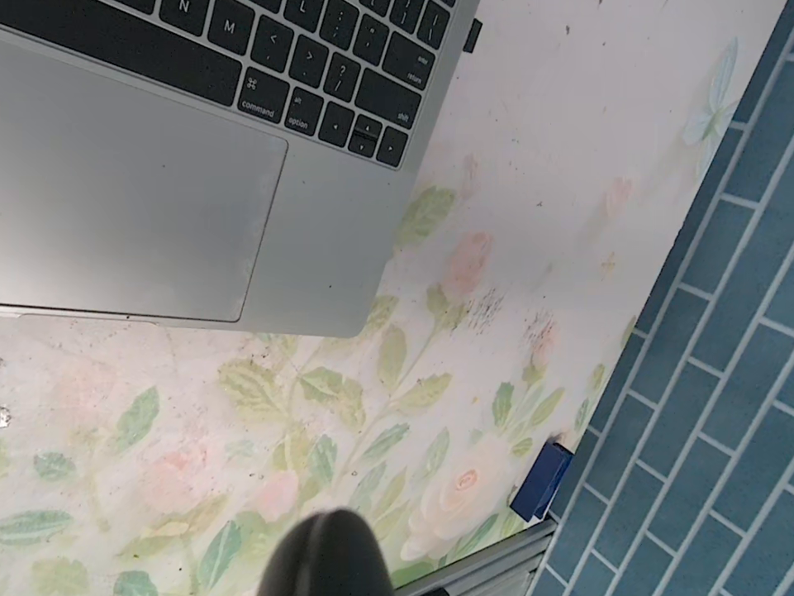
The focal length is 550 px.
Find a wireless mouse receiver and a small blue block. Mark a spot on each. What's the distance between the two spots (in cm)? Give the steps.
Wireless mouse receiver: pixel (473, 33), depth: about 28.9 cm
Small blue block: pixel (543, 483), depth: about 59.5 cm
Offset in the image plane: about 34.1 cm
Depth offset = 59.5 - 28.9 = 30.6 cm
Distance = sqrt(offset in the image plane^2 + depth offset^2) = sqrt(34.1^2 + 30.6^2) = 45.8 cm
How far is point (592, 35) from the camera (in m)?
0.353
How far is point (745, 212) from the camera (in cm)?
53.9
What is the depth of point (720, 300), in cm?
55.7
